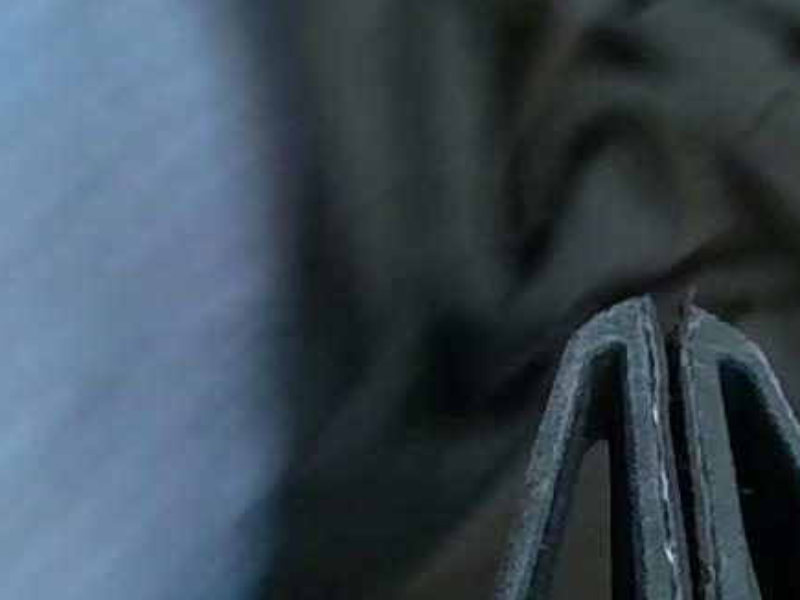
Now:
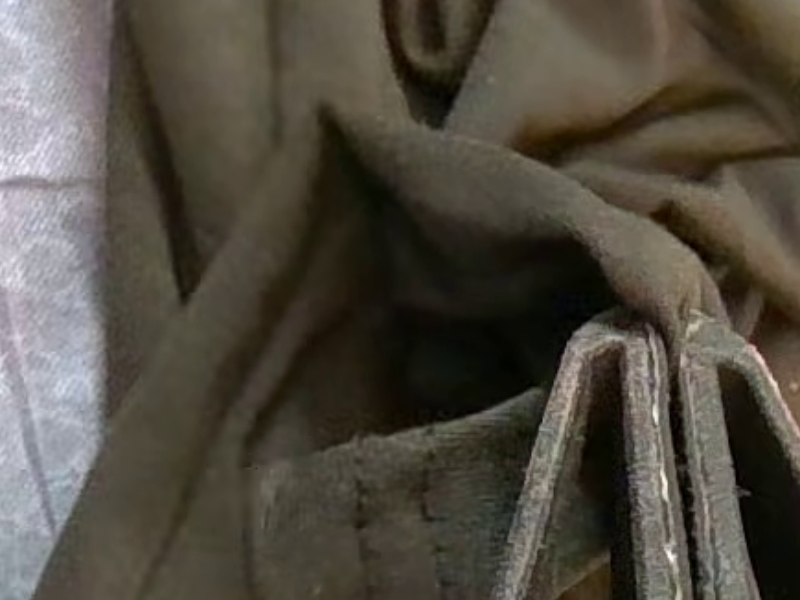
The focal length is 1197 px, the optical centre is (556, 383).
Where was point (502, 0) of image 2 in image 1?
[577, 185]
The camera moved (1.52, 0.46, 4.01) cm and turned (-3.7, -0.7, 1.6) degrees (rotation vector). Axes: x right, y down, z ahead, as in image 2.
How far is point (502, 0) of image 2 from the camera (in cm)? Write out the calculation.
Same point in image 1: (577, 185)
Lens distortion: small
With the camera's turn undone = (577, 185) rotated by (3.7, 0.7, -1.6) degrees = (585, 104)
Parallax in y = 104 − 0 = 104 px
Pixels from centre = 104 − 383 = -279 px
Depth = (focal length × move down − pixels from centre × move ahead) / parallax = (1197 × 0.46 − (-279) × 4.01) / 104 = (550.62 − (-1118.79)) / 104 = 1669.41 / 104 = 16.1 cm
